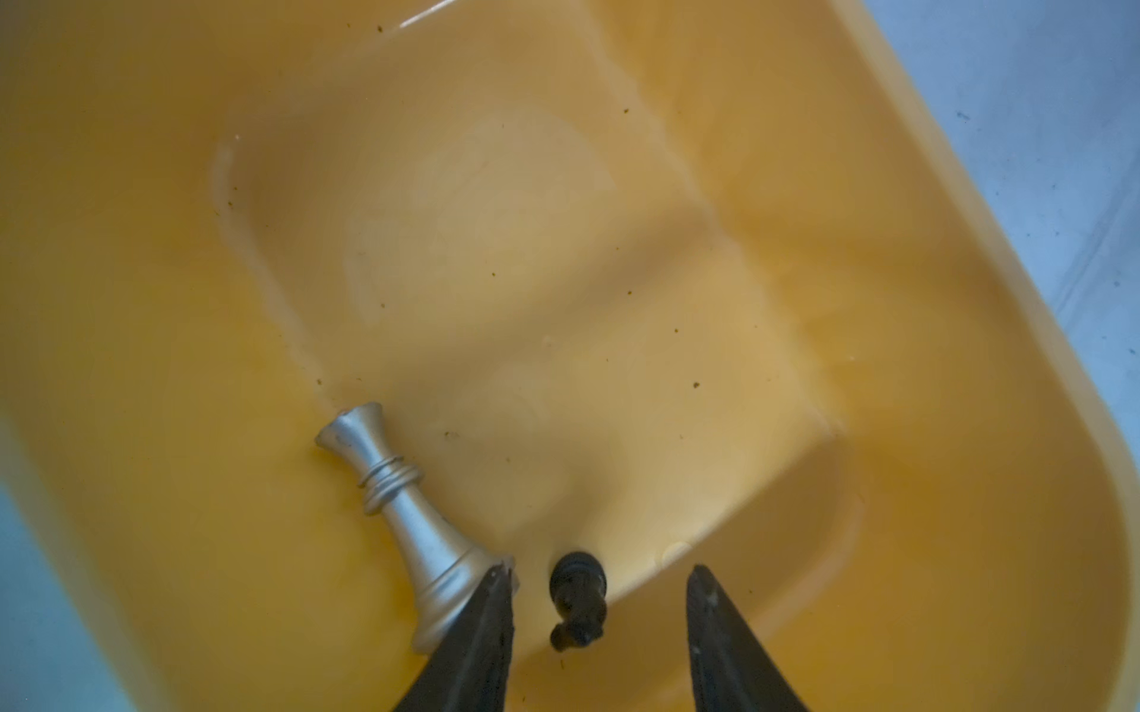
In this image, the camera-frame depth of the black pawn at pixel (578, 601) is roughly 11.0 cm.
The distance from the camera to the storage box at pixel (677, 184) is 12.9 cm.
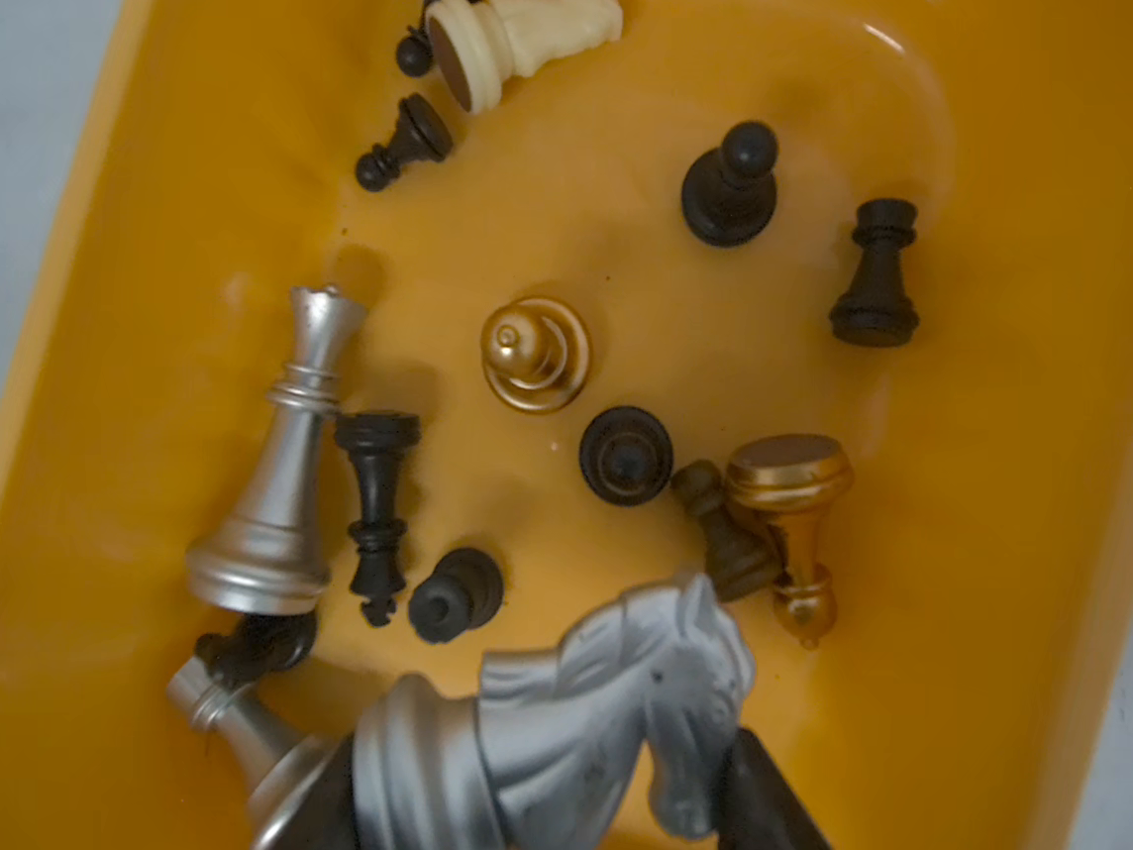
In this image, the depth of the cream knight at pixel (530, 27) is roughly 15.0 cm.
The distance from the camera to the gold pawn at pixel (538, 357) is 14.3 cm.
